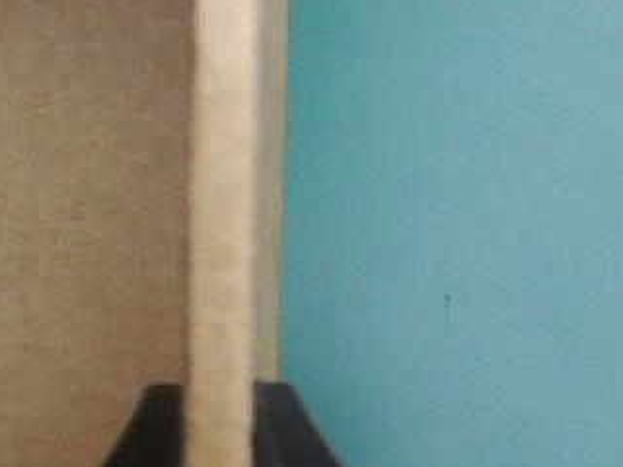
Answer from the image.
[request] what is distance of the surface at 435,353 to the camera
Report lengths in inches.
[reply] Approximately 15.6 in.
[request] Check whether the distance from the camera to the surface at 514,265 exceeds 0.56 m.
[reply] Nope.
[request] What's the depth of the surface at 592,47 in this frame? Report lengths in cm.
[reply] Roughly 42.9 cm from the viewpoint.
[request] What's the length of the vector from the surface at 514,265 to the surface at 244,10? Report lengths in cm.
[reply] roughly 33.9 cm
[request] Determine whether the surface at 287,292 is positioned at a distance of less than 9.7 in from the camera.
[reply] Nope.
